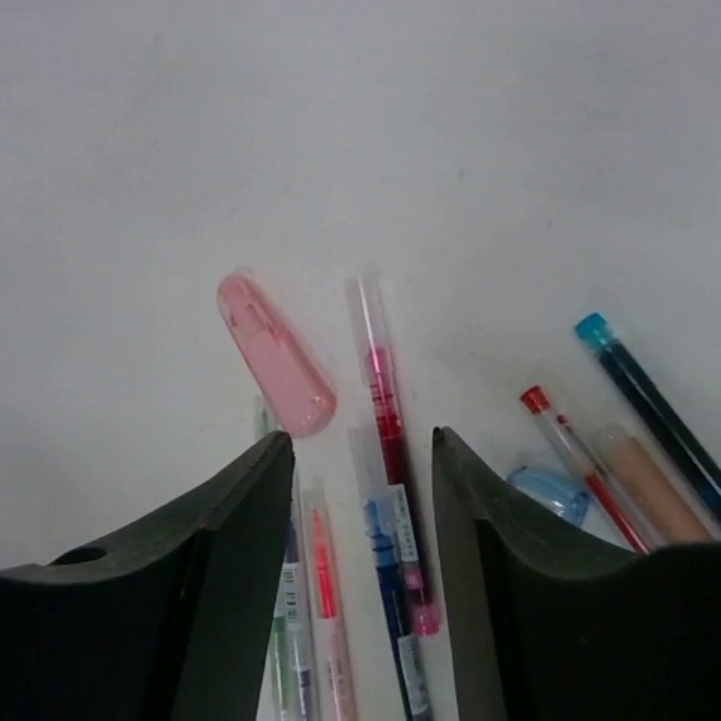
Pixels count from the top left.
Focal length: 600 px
Input: Suppose a robot labels objects in order along a horizontal pass, and the pink cap @ 277,353 gets a later label than the blue pen @ 389,561. Did it start at the right or left?
Output: right
Input: Were the photo printed and hung upside down on a wall, which of the pink cap @ 277,353 or the blue pen @ 389,561 would be seen nearer the floor?
Output: the pink cap
Input: If this photo were mirrored left-to-right, would the blue pen @ 389,561 then appear to the right of the pink cap @ 277,353?
Output: no
